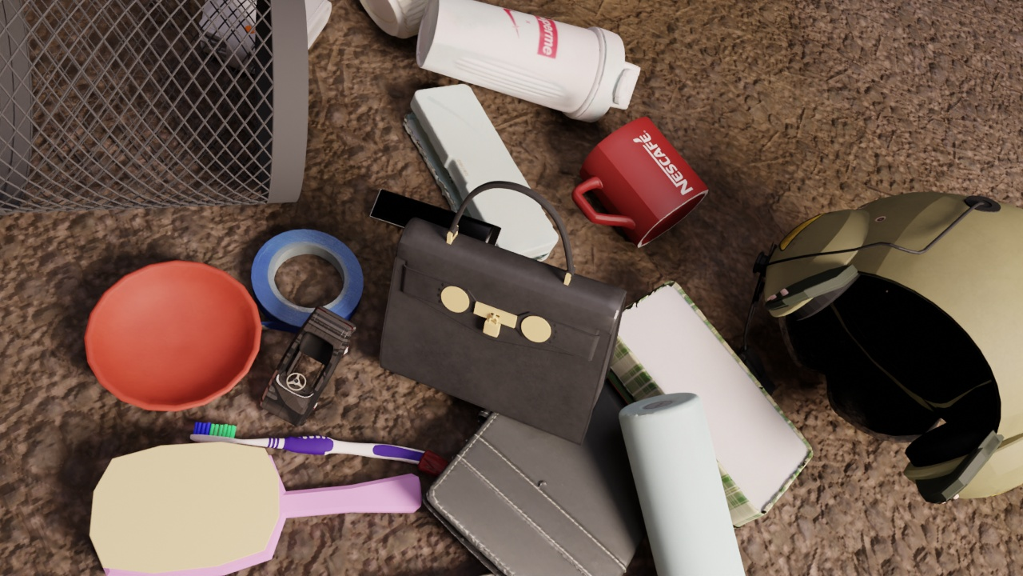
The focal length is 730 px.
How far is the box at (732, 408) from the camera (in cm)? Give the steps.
Edge pixels: (625, 309), (781, 497)
True size across the view ≈ 21.5 cm
Size in pixels = √((781 − 625)² + (497 − 309)²) = 244 px
Distance = focal length × true size / size in pixels = 730 × 21.5 / 244 = 64.3 cm
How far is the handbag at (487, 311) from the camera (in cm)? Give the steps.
Edge pixels: (395, 256), (616, 340)
True size across the view ≈ 17.4 cm
Size in pixels = √((616 − 395)² + (340 − 256)²) = 236 px
Distance = focal length × true size / size in pixels = 730 × 17.4 / 236 = 53.8 cm
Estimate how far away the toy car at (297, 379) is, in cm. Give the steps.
Edge pixels: (336, 315), (279, 417)
True size across the view ≈ 9.1 cm
Size in pixels = √((336 − 279)² + (417 − 315)²) = 117 px
Distance = focal length × true size / size in pixels = 730 × 9.1 / 117 = 56.8 cm
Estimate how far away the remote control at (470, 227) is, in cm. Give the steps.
Edge pixels: (374, 203), (496, 242)
True size across the view ≈ 11.6 cm
Size in pixels = √((496 − 374)² + (242 − 203)²) = 128 px
Distance = focal length × true size / size in pixels = 730 × 11.6 / 128 = 66.2 cm
